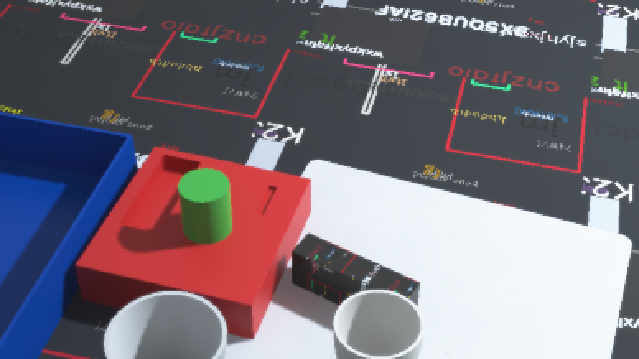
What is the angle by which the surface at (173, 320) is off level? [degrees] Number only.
83
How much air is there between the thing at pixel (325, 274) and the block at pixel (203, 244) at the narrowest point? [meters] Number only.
0.010
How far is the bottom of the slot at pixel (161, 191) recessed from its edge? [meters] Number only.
0.015
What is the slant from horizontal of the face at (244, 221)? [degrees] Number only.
0
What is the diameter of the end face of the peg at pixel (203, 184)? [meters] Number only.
0.041
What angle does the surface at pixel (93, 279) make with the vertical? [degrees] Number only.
0
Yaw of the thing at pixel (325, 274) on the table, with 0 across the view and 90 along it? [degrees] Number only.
32
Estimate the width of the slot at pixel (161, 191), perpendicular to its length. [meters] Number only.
0.036
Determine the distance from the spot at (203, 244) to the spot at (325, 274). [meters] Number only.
0.103
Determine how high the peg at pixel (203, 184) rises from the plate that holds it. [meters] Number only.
0.047
